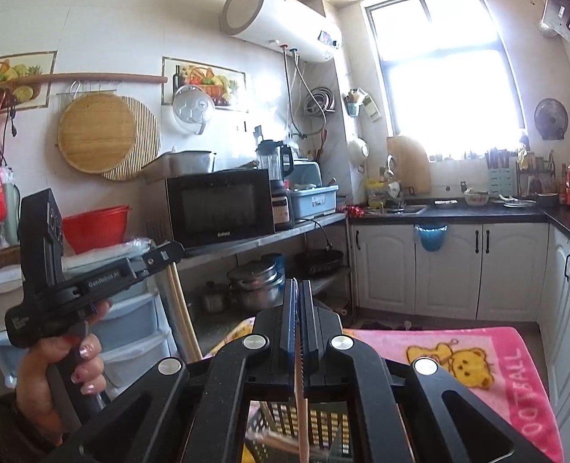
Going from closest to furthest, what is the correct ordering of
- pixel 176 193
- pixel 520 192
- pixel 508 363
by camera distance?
1. pixel 508 363
2. pixel 176 193
3. pixel 520 192

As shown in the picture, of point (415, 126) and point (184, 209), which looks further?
point (415, 126)

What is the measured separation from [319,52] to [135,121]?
4.554 feet

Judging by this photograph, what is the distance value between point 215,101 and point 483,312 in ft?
6.535

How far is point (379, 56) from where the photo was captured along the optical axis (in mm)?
1933

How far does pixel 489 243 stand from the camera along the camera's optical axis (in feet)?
3.756

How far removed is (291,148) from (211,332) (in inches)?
37.11

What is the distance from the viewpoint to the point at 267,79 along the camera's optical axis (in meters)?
1.679

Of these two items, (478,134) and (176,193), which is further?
(478,134)

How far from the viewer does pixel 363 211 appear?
1721 mm

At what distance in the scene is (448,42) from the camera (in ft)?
4.931

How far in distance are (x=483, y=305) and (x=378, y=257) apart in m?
0.745

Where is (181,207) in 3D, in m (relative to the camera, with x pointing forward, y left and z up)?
(0.891, 0.360, 0.080)

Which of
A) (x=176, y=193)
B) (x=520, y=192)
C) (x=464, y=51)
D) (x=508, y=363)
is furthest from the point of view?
(x=464, y=51)

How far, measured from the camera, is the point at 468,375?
40.5 cm

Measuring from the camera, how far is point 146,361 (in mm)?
801

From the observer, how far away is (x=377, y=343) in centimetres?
61.9

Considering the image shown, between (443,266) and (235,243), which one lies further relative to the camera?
(443,266)

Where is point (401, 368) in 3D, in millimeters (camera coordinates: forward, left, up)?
(70, -35, -43)

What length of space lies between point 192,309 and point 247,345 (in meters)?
1.213

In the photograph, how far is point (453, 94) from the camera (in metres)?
1.608

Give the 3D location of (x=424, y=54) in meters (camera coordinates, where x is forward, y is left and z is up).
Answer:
(1.669, -1.148, 1.468)

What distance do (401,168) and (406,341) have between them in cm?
161.3
